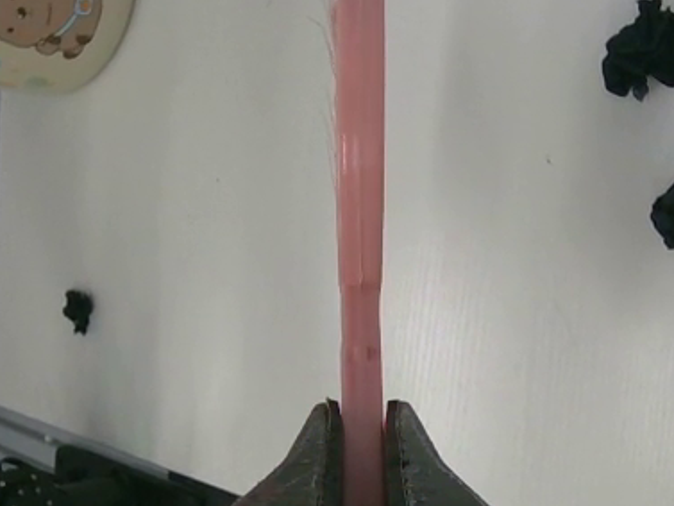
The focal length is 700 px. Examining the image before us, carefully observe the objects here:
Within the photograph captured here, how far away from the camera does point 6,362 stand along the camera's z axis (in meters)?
0.758

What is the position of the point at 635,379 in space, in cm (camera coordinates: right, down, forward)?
(16.8, 7.1, 37.8)

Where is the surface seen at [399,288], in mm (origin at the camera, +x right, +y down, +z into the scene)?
(43, 25, 473)

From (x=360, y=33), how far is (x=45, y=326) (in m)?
0.654

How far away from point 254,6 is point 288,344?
260 millimetres

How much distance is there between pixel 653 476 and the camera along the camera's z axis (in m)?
0.369

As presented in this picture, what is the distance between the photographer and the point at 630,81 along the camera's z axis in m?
0.375

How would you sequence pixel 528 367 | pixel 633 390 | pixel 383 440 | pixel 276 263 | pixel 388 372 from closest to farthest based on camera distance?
pixel 383 440
pixel 633 390
pixel 528 367
pixel 388 372
pixel 276 263

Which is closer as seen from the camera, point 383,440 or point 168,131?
point 383,440

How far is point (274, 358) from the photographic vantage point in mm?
536

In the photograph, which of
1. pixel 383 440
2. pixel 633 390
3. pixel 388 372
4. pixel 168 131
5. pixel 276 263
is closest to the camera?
pixel 383 440

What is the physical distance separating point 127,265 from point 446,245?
1.049 feet

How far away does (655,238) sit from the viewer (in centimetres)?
37.6

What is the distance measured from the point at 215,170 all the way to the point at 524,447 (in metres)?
0.326

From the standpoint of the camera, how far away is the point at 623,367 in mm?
382

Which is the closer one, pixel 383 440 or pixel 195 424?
pixel 383 440

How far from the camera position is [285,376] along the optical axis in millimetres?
530

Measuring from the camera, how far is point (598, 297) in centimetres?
39.3

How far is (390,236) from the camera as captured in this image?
1.568 ft

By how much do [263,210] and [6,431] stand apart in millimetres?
425

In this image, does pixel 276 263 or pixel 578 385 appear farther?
pixel 276 263

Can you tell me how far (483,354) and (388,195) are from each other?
0.414ft

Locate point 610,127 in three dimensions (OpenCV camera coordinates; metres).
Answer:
(0.155, -0.071, 0.394)
